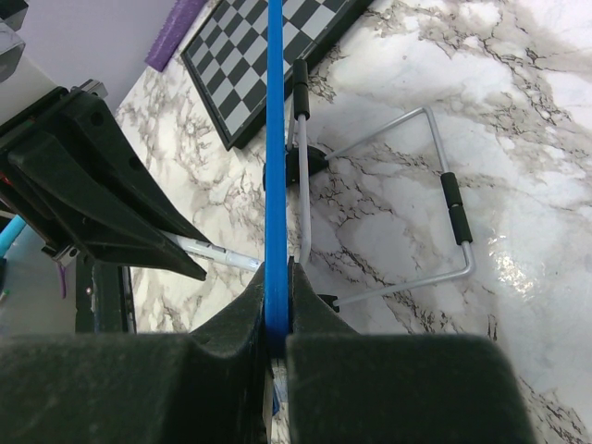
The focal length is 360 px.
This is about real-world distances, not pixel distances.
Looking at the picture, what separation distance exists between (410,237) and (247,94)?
0.942 feet

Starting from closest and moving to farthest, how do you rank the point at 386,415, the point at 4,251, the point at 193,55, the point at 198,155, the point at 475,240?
the point at 386,415 < the point at 475,240 < the point at 198,155 < the point at 193,55 < the point at 4,251

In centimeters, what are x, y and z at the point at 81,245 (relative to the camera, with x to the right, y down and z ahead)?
(-13.9, 1.4, 23.2)

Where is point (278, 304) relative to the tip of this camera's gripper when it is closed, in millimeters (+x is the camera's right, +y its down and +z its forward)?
(1, 2, -53)

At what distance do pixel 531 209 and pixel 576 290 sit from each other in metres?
0.055

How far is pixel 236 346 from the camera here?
7.0 cm

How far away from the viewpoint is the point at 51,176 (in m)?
0.183

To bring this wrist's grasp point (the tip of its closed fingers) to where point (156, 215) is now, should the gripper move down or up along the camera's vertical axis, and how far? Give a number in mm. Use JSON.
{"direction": "up", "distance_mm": 25}

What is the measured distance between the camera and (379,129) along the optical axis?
0.324 m

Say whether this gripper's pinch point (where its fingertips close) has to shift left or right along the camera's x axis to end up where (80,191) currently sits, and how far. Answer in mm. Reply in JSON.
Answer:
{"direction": "left", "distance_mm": 112}

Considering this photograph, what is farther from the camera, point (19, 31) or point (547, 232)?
point (19, 31)

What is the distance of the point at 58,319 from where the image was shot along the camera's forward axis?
0.645 m

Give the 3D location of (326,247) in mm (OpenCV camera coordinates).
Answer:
(24, 21, 322)

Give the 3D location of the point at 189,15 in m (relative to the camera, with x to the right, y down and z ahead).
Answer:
(-0.212, -0.405, 0.697)

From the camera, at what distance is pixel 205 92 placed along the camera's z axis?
0.527 metres

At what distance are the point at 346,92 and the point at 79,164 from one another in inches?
10.29

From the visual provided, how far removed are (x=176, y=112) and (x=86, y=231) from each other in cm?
44.7

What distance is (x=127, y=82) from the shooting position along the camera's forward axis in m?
0.831

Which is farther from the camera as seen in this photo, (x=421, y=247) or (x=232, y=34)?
(x=232, y=34)

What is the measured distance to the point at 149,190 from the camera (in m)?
0.224

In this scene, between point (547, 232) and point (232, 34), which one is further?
point (232, 34)

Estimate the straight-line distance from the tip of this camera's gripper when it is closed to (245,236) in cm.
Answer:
25.4

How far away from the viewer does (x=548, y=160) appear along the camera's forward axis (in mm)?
233

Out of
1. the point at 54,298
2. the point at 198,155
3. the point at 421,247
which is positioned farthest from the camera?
the point at 54,298

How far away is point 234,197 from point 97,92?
232 mm

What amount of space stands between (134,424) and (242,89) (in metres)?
0.476

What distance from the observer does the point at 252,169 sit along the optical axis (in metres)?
0.431
